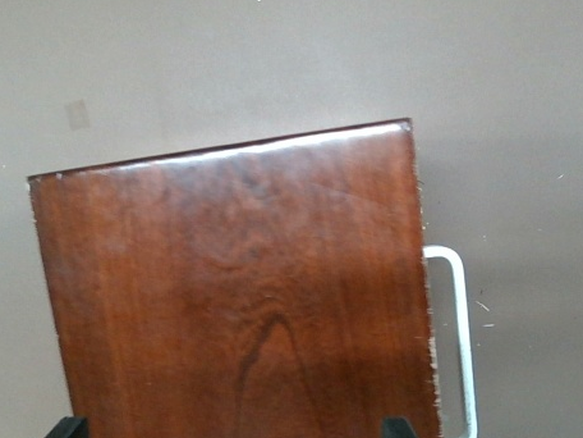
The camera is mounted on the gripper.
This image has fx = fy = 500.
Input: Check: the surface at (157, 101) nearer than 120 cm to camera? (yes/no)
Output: yes
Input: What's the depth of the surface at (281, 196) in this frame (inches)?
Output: Somewhere near 12.5 in.
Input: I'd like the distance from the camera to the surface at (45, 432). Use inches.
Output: 22.4 in or so.
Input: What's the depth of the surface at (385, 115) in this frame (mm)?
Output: Depth: 516 mm.
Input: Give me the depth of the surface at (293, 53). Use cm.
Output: Roughly 51.7 cm.
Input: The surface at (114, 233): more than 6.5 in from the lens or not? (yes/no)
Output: yes
